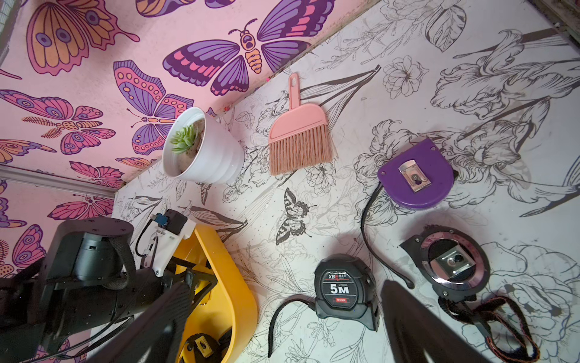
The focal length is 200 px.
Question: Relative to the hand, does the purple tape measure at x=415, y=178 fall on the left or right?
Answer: right

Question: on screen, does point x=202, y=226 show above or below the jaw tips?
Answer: above

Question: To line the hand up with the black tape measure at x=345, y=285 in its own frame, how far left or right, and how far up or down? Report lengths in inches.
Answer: right by 2.6 in, down by 4.6 in

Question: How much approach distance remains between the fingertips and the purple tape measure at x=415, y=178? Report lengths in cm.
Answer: 14.3 cm

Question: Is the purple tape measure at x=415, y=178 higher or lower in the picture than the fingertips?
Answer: higher

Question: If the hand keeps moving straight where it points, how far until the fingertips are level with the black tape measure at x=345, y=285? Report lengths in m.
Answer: 0.094 m

